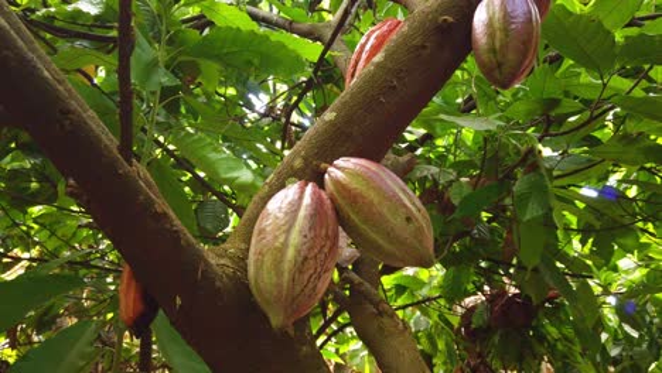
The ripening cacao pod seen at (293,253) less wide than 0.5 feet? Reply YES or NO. YES
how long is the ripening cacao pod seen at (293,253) 0.6 feet
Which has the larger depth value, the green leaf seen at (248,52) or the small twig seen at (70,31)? the small twig
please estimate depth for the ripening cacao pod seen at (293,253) 3.7 feet
